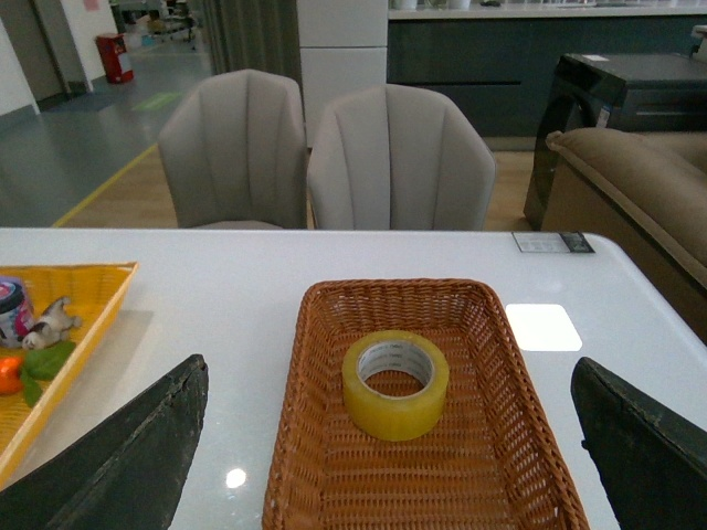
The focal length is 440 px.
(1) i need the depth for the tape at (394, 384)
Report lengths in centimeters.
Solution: ~50.6 cm
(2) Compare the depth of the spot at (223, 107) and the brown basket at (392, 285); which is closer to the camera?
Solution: the brown basket at (392, 285)
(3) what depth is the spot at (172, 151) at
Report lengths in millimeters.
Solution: ~1321 mm
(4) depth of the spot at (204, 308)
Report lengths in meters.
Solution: ~0.645 m
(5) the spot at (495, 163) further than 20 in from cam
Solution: yes
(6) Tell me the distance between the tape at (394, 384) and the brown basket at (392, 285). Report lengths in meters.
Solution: ~0.128 m
